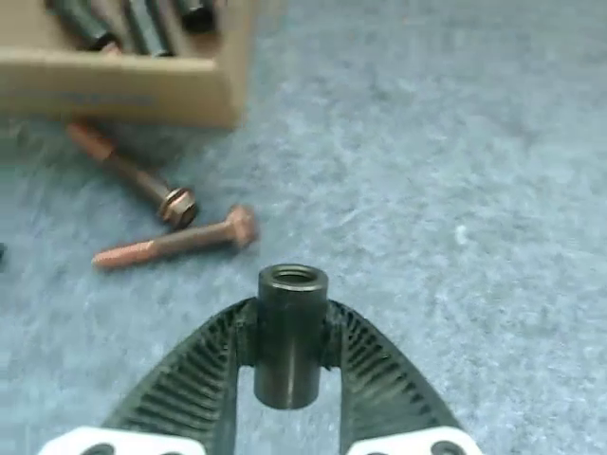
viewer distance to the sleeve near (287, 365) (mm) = 107
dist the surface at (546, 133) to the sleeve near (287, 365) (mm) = 179
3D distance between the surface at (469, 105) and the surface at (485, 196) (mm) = 47
